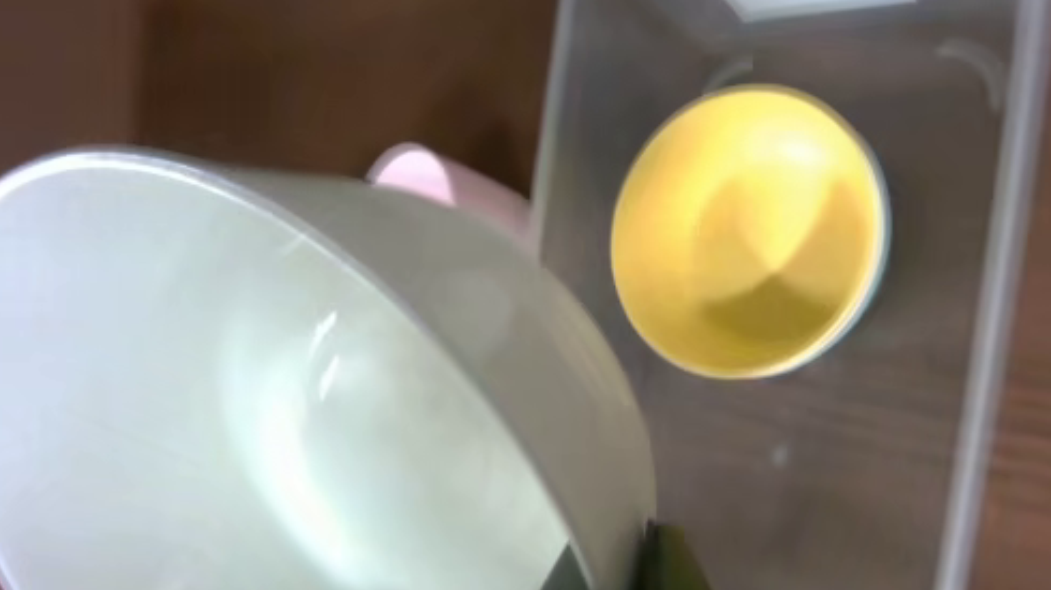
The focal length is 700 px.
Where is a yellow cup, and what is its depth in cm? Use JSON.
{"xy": [751, 228], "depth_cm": 33.5}
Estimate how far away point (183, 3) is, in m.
0.79
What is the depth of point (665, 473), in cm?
38.5
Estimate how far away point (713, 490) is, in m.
0.37
